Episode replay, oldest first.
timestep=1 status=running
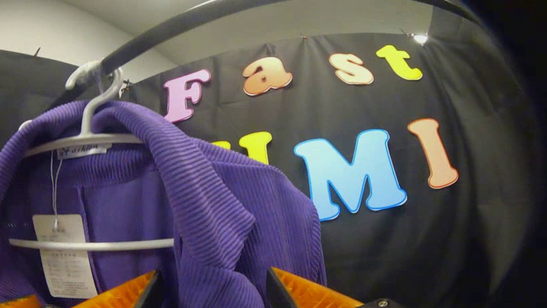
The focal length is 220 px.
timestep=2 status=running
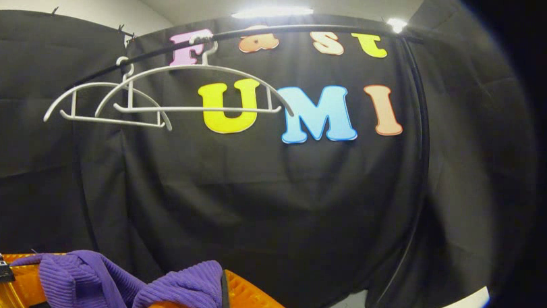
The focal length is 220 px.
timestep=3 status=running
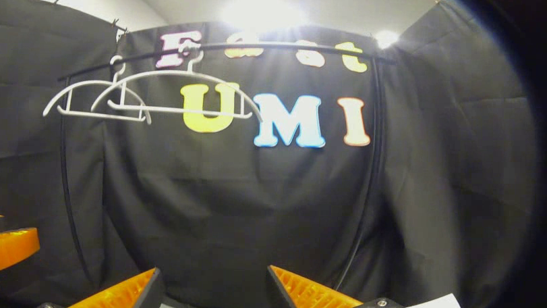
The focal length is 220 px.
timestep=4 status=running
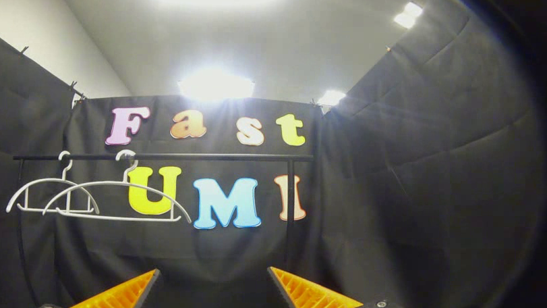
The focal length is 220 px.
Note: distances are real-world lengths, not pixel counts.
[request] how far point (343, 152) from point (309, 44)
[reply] 80.9 in
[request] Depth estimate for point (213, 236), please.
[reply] 38.1 in
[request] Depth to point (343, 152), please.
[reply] 48.2 in
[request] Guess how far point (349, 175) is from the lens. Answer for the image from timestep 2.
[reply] 37.1 in
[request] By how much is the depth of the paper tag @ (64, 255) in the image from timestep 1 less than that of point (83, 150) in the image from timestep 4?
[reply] 32.9 in
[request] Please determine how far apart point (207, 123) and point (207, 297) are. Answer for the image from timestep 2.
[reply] 39.2 in
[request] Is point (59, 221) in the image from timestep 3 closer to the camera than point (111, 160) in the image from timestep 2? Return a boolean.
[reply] true
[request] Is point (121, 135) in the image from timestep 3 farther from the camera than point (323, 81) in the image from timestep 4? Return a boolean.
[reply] false
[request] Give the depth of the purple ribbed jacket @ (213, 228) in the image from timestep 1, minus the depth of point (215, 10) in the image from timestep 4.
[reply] -66.8 in
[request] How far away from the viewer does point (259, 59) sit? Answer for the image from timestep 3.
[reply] 43.9 in
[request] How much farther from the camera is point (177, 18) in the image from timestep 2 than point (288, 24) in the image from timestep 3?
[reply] 46.4 in
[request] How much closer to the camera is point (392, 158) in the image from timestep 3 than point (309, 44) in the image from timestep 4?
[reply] 59.2 in
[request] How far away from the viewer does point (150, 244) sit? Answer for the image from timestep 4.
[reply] 33.5 in
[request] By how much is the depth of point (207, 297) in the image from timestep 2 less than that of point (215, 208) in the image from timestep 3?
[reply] 35.0 in
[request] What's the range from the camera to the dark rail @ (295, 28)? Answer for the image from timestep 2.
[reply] 13.8 in
